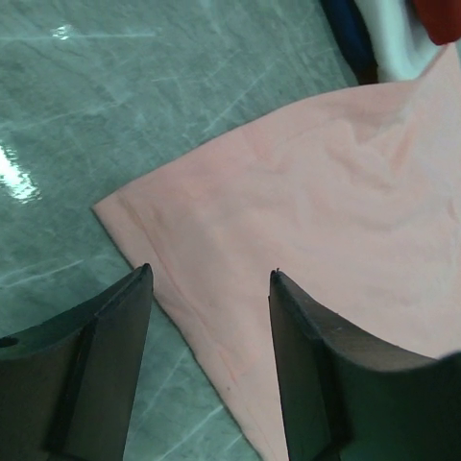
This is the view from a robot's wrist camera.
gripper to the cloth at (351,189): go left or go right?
right

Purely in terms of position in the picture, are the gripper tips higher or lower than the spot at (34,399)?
higher

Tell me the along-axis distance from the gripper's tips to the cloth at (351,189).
15.2 cm

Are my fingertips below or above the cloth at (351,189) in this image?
below

